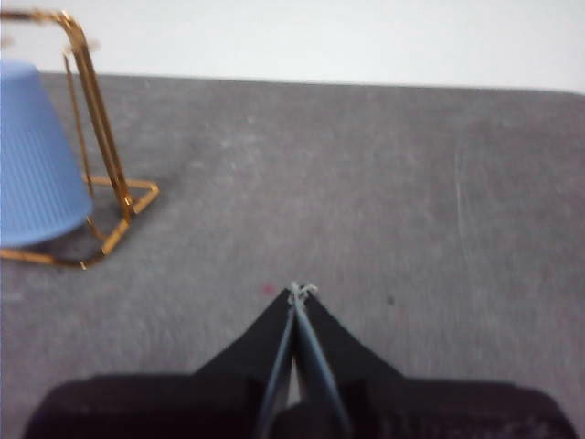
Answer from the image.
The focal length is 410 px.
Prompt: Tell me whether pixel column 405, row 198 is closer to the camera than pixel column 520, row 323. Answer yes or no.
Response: no

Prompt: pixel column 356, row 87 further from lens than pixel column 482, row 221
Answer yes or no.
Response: yes

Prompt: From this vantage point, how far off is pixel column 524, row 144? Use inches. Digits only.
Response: 20.3

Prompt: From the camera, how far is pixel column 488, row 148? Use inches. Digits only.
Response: 19.8

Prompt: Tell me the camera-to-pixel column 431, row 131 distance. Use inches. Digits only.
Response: 21.5

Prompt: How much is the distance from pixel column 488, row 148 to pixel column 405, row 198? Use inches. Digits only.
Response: 6.7

